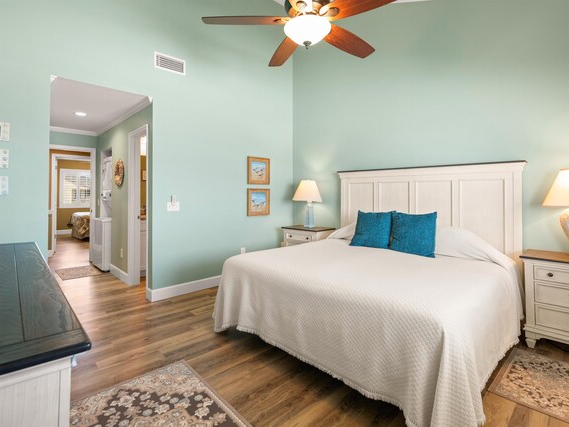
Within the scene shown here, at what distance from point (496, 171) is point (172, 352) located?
10.7 feet

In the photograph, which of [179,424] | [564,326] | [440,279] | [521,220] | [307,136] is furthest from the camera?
[307,136]

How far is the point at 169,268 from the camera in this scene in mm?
3541

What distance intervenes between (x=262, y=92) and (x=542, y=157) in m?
3.29

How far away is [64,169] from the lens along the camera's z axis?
9653 millimetres

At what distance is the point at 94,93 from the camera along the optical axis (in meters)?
3.19

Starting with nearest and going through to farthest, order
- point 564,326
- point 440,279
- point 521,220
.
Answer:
1. point 440,279
2. point 564,326
3. point 521,220

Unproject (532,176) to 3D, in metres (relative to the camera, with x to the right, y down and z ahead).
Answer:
(2.20, -0.33, 2.80)

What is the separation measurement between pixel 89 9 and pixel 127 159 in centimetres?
177

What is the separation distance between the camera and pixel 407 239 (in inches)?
112

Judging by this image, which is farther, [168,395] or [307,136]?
[307,136]

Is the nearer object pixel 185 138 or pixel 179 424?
pixel 179 424

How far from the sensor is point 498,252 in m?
2.57

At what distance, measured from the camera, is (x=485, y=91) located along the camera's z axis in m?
3.06

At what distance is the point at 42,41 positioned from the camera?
262 cm

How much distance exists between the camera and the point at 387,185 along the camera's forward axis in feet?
12.0

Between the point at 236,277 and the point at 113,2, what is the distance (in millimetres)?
2978

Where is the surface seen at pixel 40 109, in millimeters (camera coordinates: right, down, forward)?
(-2138, -910, 2618)

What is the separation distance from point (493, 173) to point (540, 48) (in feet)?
3.70

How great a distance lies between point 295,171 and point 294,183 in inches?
7.5

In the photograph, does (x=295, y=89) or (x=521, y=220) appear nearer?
(x=521, y=220)

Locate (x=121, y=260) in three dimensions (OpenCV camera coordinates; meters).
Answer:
(-2.37, 0.68, 4.38)

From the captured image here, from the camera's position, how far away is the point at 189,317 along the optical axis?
301 cm
